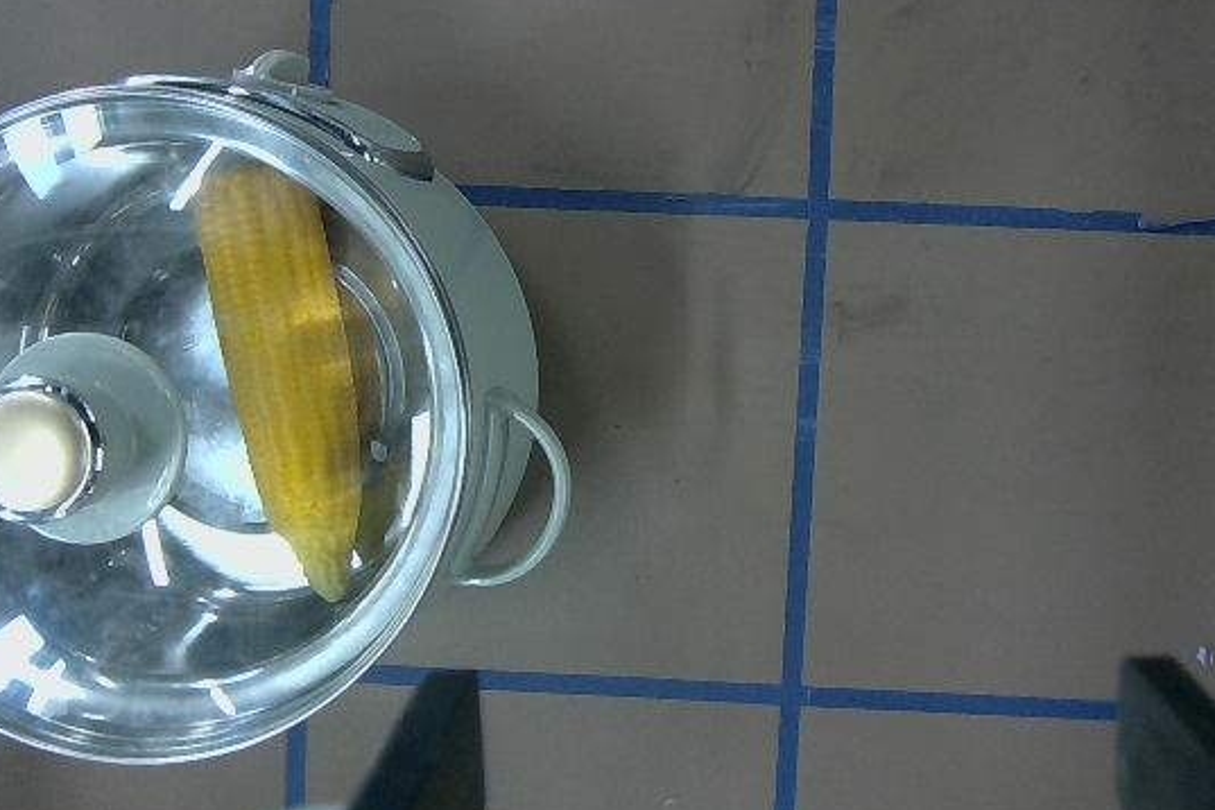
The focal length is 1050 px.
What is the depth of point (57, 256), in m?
0.43
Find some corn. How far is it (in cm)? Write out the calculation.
Location: (288, 367)
Edges: (231, 392), (353, 368)
Apparent span = √((353 − 231)² + (392 − 368)²) = 124 px
True span ≈ 4.8 cm
Distance = focal length × true span ÷ apparent span = 1050 × 4.8 ÷ 124 = 40.6 cm
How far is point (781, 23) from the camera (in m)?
0.50
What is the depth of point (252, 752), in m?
0.52
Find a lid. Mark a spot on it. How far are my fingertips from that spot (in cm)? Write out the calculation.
Where the fingertips would meet: at (792, 684), depth ≈ 16.0 cm
Lid: at (121, 639), depth ≈ 41.8 cm
Ahead = object depth − fingertip depth = 41.8 − 16.0 = 25.8 cm
Right of the fingertips ≈ -25.2 cm
Down from the fingertips ≈ 8.0 cm
Total distance = √(ahead² + right² + down²) = √(25.8² + (-25.2)² + 8.0²) = 36.9 cm
